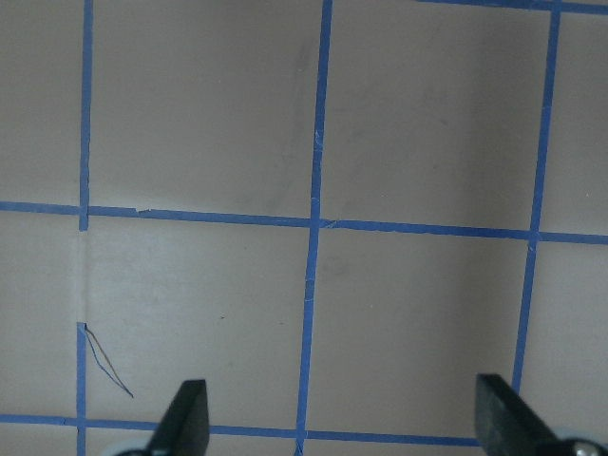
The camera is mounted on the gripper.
measured depth of the surface at (464, 221) ... 47.8cm
depth at the surface at (500, 267) ... 48.3cm
depth to the surface at (369, 192) ... 47.3cm
the surface at (418, 184) ↔ the surface at (369, 192) distance ... 5.3cm
Distance (the surface at (92, 334), the surface at (464, 221)) ... 42.4cm
depth to the surface at (418, 184) ... 47.3cm
estimated depth of the surface at (352, 369) ... 49.3cm
the surface at (92, 334) observed depth ... 48.5cm
